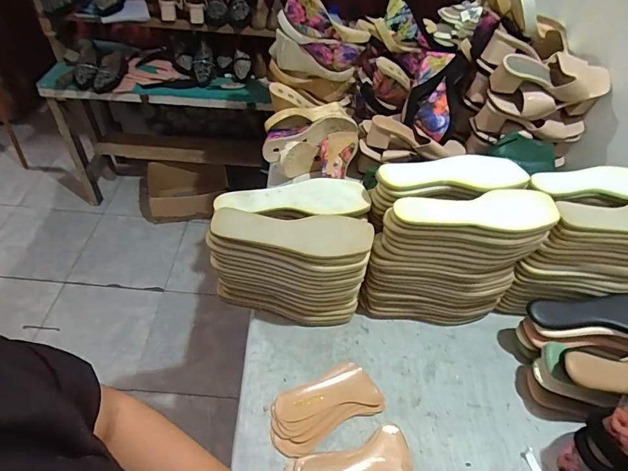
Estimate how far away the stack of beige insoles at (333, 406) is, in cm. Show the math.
Edges: (270, 437), (371, 379)
True size ≈ 17.4 cm
Apparent size = √((371 − 270)² + (437 − 379)²) = 116 px
Focal length ≈ 400 px
Depth = focal length × true size ÷ apparent size = 400 × 17.4 ÷ 116 = 60.0 cm
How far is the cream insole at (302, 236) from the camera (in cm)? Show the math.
Edges: (209, 228), (373, 240)
True size ≈ 24.3 cm
Apparent size = √((373 − 209)² + (240 − 228)²) = 164 px
Depth = focal length × true size ÷ apparent size = 400 × 24.3 ÷ 164 = 59.3 cm
